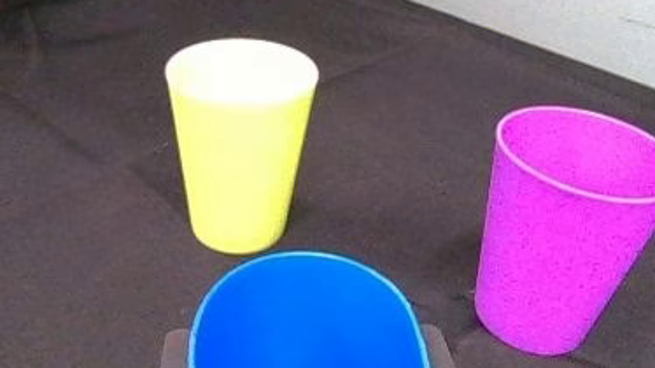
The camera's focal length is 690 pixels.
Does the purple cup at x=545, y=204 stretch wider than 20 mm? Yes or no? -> Yes.
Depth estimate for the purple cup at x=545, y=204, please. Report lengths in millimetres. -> Approximately 228 mm.
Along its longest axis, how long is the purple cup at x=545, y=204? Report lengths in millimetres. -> Approximately 94 mm.
